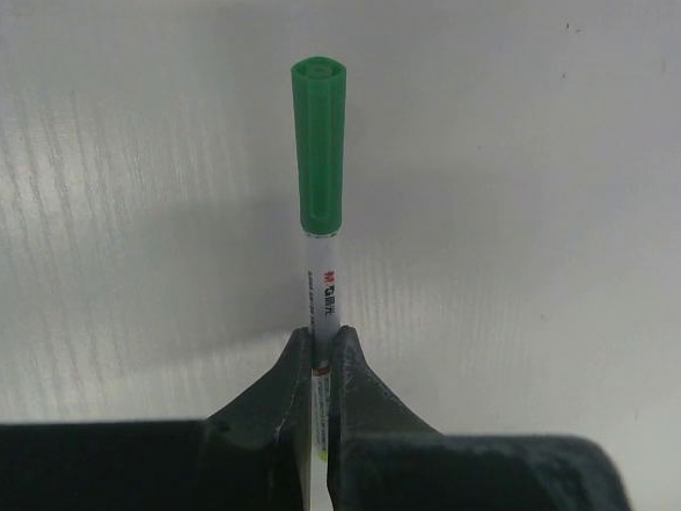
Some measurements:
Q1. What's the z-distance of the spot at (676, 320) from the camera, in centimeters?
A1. 21.8 cm

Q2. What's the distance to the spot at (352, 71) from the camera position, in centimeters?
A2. 14.2 cm

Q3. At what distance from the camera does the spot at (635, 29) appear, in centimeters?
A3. 16.6 cm

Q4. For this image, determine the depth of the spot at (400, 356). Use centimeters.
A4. 17.6 cm

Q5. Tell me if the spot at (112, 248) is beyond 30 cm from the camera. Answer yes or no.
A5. no

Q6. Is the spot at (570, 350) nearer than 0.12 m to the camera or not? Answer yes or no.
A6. no

